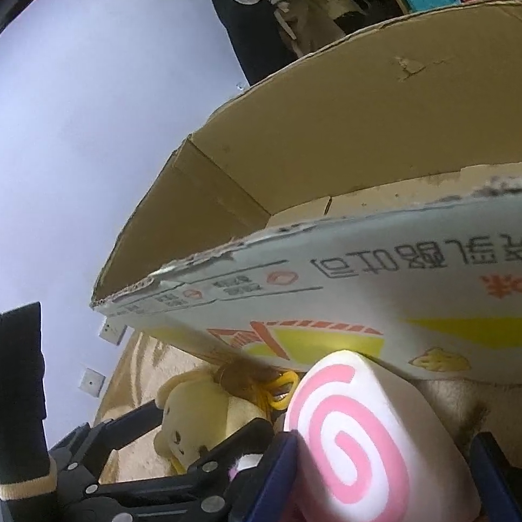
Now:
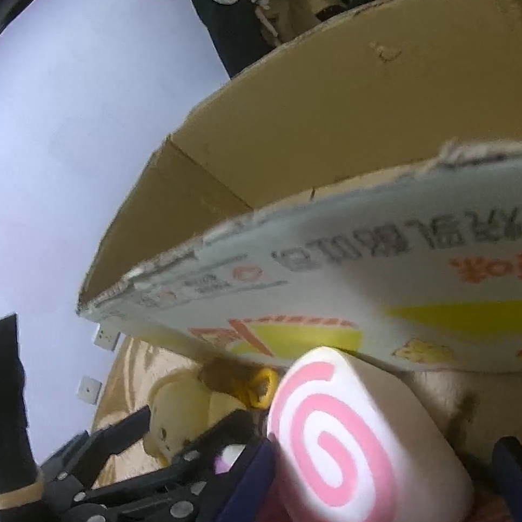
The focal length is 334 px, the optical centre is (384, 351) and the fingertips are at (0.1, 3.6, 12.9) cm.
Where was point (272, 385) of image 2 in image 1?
[293, 386]
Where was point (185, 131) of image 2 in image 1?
[205, 132]
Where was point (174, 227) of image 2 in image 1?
[192, 224]
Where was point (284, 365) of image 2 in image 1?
[301, 368]
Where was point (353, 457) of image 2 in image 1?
[369, 457]
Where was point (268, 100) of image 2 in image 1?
[291, 107]
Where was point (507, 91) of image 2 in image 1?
out of view
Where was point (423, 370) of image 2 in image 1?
[437, 379]
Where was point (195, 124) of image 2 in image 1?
[216, 126]
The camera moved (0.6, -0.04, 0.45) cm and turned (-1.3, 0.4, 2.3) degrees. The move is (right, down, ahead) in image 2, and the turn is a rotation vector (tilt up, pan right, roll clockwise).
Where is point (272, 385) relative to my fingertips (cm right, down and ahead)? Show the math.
In image 1: (293, 386)
Lens distortion: too large to triangulate
Estimated depth: about 17.6 cm
Right of the camera: about -6.2 cm
Down from the camera: about 1.8 cm
From the fingertips = (right, down, depth) - fingertips = (-6.2, 1.8, 17.6) - (0.1, 3.6, 12.9) = (-6.3, -1.8, 4.7) cm
If I closed now, would that point be between the fingertips? no
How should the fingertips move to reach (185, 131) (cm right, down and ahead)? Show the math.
In image 1: (205, 132)
Lens distortion: too large to triangulate
Estimated depth: about 16.5 cm
Right of the camera: about -14.0 cm
Down from the camera: about -15.6 cm
From the fingertips = (right, down, depth) - fingertips = (-14.0, -15.6, 16.5) - (0.1, 3.6, 12.9) = (-14.1, -19.2, 3.6) cm
If I closed now, would that point be between the fingertips? no
